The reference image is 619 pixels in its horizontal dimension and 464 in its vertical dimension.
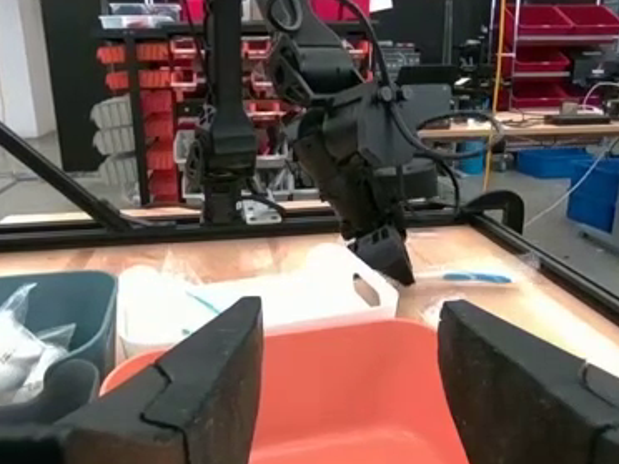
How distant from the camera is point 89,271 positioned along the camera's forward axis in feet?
1.388

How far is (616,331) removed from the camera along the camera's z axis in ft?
1.623

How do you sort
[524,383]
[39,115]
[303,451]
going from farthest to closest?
[39,115]
[303,451]
[524,383]

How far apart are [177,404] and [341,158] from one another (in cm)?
44.3

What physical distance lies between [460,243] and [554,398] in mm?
697

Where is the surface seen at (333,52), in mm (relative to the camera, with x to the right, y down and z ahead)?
(23, -177, 527)

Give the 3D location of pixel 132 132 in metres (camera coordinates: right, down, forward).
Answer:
(-0.876, -0.493, 2.619)

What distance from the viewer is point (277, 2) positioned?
1.718ft

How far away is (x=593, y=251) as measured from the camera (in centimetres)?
295.6

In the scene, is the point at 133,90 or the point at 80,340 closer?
the point at 80,340

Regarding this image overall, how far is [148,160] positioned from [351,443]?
95.88 inches

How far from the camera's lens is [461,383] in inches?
3.69

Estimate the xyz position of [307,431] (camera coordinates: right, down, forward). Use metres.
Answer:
(-0.002, 0.139, 0.378)

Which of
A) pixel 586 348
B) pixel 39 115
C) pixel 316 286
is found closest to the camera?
pixel 586 348

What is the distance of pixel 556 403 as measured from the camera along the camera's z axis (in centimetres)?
6.6

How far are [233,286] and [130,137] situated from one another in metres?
2.269

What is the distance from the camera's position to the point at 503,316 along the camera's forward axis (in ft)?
1.750

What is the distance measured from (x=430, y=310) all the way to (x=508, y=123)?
7.085ft

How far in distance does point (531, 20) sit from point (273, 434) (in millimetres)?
4108

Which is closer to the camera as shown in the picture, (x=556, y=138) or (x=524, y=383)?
(x=524, y=383)

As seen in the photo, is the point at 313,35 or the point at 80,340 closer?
the point at 80,340

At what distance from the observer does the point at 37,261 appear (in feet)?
2.360

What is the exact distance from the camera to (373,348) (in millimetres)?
378
